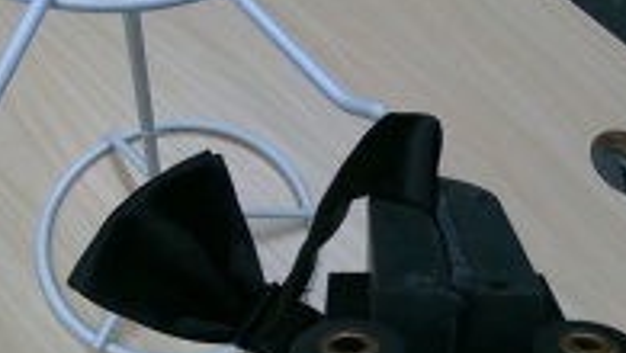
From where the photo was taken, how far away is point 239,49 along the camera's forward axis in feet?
1.400

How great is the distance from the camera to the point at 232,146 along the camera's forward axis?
0.388 m

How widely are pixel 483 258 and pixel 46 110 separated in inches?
13.69

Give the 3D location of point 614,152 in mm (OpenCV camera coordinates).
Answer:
(194, -15, 434)

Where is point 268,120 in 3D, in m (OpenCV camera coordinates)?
(-0.024, -0.032, 0.402)

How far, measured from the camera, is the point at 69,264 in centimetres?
34.3

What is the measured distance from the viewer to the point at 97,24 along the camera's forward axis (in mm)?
423

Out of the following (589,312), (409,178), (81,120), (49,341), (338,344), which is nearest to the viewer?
(338,344)

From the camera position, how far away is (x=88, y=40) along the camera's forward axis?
0.416 metres

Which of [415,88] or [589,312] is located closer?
[589,312]

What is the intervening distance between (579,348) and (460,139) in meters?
0.347

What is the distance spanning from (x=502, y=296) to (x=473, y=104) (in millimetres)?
361

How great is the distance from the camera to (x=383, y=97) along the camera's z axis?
42.0 centimetres

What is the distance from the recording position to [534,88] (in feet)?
1.437

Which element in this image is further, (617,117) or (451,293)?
(617,117)

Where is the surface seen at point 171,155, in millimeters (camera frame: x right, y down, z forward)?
(-74, -11, 381)

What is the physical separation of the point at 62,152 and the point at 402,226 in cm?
31.6

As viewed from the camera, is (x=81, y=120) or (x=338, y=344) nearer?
(x=338, y=344)

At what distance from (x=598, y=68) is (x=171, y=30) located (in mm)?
276

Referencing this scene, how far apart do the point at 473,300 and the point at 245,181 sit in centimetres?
30.6

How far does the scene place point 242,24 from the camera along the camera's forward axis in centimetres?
43.7

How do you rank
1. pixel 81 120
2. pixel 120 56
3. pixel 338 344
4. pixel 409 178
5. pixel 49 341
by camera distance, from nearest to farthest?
pixel 338 344, pixel 409 178, pixel 49 341, pixel 81 120, pixel 120 56

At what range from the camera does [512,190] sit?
15.53 inches
